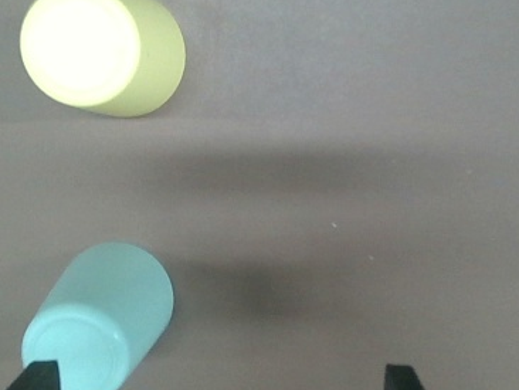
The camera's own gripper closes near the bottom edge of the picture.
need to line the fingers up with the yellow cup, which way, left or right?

Going by the photo, left.

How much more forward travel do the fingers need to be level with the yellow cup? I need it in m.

0.103 m ahead.

